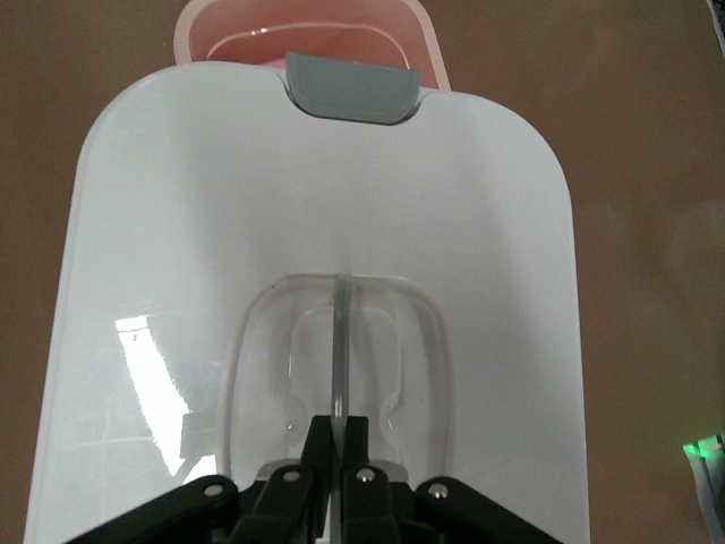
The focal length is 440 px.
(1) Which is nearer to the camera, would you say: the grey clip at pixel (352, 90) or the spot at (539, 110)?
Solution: The grey clip at pixel (352, 90)
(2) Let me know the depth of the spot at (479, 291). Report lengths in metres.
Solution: 0.205 metres
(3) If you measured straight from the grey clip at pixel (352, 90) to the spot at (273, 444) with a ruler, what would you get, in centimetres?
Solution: 16.3 centimetres
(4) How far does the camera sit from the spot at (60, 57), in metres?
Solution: 0.466 metres
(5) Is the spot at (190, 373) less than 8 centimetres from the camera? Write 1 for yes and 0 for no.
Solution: 0
